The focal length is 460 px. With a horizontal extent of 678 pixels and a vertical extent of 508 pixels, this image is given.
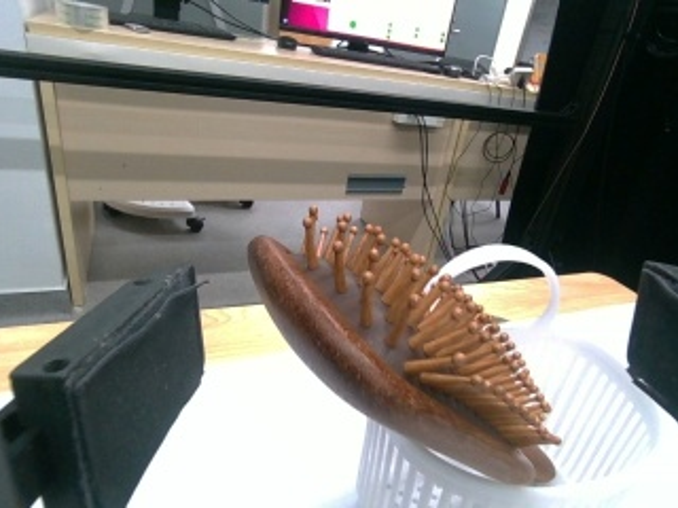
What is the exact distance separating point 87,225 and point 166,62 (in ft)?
2.23

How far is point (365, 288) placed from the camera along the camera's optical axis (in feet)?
0.38

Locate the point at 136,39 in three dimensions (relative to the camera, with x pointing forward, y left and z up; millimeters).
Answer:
(1078, 466, 498)

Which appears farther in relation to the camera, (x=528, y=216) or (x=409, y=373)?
(x=528, y=216)

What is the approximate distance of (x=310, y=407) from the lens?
0.992 ft

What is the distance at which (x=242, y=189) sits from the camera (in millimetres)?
1374

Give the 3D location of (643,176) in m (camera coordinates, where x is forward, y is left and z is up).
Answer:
(1.303, -0.901, 0.229)

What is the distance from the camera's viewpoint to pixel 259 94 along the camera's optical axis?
3.075 ft

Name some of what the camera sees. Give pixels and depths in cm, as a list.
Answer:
- hairbrush (340, 339): 10.2 cm
- basket (594, 371): 24.0 cm

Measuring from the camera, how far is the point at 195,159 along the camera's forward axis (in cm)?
128.0

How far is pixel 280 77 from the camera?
1.20 meters

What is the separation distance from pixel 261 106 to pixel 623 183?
1075 mm

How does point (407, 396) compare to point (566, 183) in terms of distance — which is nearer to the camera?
point (407, 396)

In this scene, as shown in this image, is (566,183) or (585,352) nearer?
(585,352)

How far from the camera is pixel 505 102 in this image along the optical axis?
1.48 meters

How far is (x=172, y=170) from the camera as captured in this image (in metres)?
1.27

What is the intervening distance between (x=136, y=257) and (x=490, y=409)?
5.324 feet

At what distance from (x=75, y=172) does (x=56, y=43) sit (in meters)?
0.32
